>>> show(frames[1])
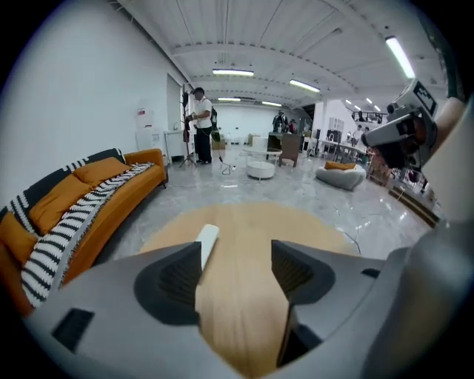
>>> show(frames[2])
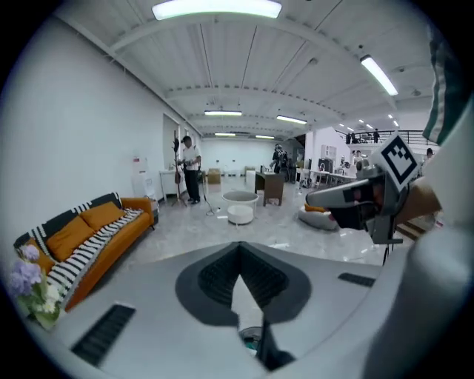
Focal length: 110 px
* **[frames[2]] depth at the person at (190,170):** 2.5 metres
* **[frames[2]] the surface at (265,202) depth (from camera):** 2.5 metres
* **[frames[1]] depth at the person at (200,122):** 2.0 metres
